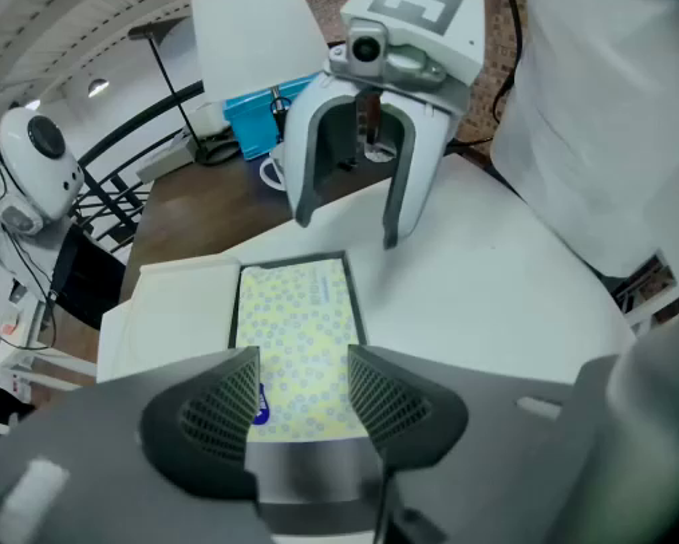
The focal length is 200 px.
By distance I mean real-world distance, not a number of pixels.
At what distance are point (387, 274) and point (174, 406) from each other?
0.242 metres

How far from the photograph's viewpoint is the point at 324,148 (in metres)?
0.135

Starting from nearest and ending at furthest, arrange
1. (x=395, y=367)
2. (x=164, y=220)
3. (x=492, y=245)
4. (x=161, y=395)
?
(x=161, y=395) → (x=395, y=367) → (x=492, y=245) → (x=164, y=220)

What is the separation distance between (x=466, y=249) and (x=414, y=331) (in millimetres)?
143

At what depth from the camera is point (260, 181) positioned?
39.3 cm

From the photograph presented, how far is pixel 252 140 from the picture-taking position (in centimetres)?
41.5

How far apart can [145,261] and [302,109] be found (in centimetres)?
44.1

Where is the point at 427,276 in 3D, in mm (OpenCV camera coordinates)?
(112, 7, 252)

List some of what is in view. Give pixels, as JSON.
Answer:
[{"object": "shallow dark-rimmed box", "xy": [235, 314]}, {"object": "pack", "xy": [296, 336]}]

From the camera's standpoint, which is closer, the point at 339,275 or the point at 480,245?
the point at 339,275

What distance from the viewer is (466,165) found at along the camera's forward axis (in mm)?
357

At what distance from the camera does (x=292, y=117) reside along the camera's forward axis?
0.373ft

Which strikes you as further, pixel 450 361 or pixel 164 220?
pixel 164 220

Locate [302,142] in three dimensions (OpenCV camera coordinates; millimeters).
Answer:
(-23, -85, 115)

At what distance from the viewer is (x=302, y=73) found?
0.627 ft

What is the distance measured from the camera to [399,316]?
230mm

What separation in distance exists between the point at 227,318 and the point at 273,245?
150mm

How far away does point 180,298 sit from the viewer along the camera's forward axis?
0.175 metres
